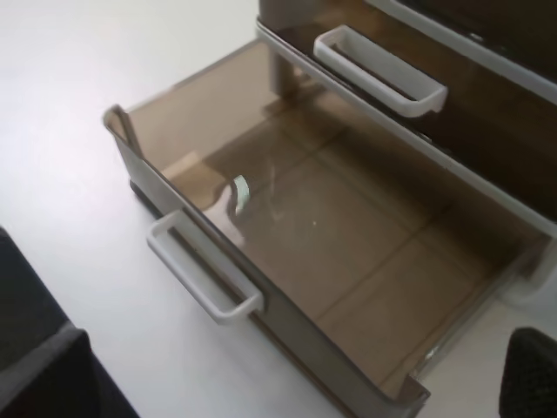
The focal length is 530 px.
- Need the farther of the spot at pixel (268, 388) and the spot at pixel (265, 112) from the camera.
(A) the spot at pixel (268, 388)
(B) the spot at pixel (265, 112)
- (B) the spot at pixel (265, 112)
- Guess how far the spot at pixel (245, 281) is from the lens.
(A) 0.772m
(B) 0.360m
- (B) 0.360m
- How far is the spot at pixel (245, 281) away from the spot at pixel (540, 244)?
(A) 0.101m
(B) 0.199m
(C) 0.389m
- (B) 0.199m
- Is the separation between the spot at pixel (162, 96) and the camera under 0.88m?
(A) No
(B) Yes
- (B) Yes
- How far does the camera sit from the spot at pixel (291, 272)?
(A) 0.440m
(B) 0.136m
(C) 0.245m
(D) 0.076m
- (A) 0.440m
- What's the distance from my viewpoint to the spot at pixel (540, 244)?
(A) 0.356m
(B) 0.231m
- (A) 0.356m
- So how far is the spot at pixel (268, 388) from the spot at pixel (291, 272)?
(A) 0.184m
(B) 0.097m
(C) 0.348m
- (B) 0.097m
- Where along the depth axis is the spot at pixel (467, 349), counting from the camera?
(A) 0.843m
(B) 1.762m
(C) 0.193m
(D) 0.404m
- (D) 0.404m
